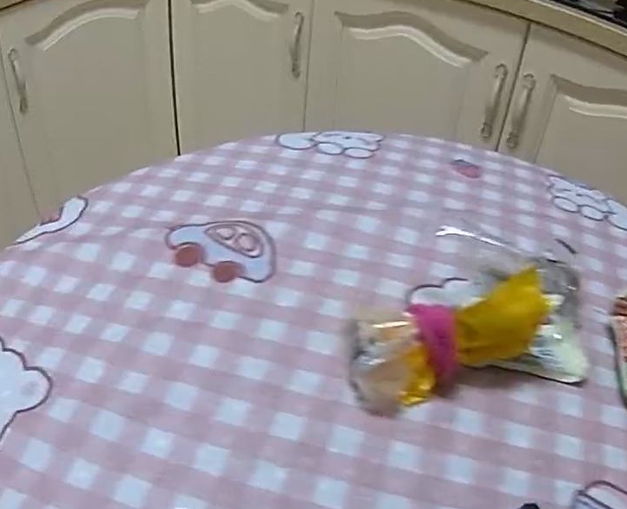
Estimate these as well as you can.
- depth reading for point 31,93: 949 millimetres.
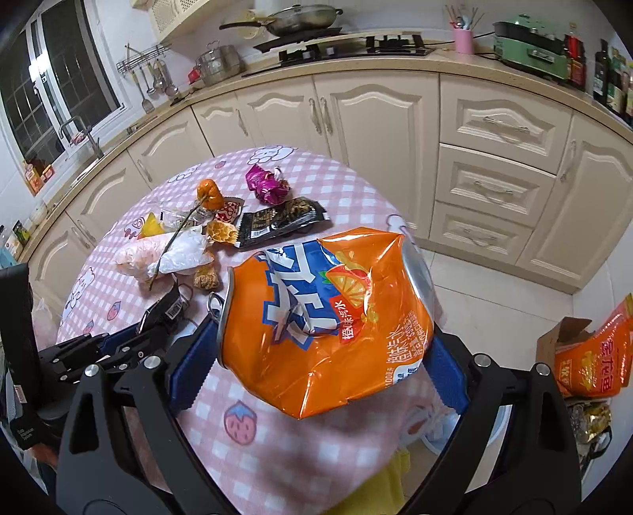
- depth reading for point 150,201: 392 millimetres.
